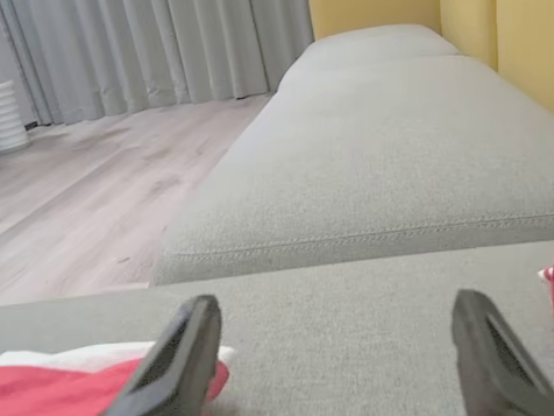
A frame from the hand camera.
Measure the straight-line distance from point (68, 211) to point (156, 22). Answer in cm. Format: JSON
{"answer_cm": 201.6}
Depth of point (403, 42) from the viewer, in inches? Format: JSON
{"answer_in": 74.3}
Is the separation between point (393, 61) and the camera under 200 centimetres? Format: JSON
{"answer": true}
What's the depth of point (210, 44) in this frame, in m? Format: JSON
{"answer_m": 3.703}
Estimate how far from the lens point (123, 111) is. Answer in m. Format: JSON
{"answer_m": 3.948}
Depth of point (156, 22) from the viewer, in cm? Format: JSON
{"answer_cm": 371.8}
